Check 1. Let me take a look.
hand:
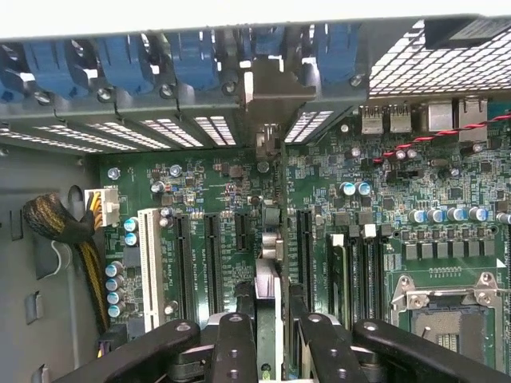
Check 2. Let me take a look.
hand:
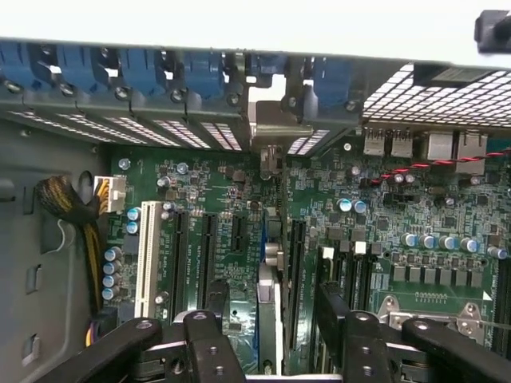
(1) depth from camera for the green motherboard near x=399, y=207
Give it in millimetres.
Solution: Approx. 218 mm.
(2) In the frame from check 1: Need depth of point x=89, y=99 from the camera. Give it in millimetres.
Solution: Approx. 102 mm.
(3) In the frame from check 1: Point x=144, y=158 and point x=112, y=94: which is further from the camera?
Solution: Point x=144, y=158.
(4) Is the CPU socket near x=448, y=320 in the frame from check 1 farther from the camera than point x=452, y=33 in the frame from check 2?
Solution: Yes.
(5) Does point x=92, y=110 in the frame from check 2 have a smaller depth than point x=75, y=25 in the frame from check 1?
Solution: No.
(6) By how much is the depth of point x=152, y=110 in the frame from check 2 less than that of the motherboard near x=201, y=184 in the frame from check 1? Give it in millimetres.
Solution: 99 mm.
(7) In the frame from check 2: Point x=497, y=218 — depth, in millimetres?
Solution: Approx. 216 mm.
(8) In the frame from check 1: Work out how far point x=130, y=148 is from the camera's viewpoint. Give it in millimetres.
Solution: Approx. 188 mm.
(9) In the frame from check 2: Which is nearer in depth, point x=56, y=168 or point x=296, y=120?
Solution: Point x=296, y=120.
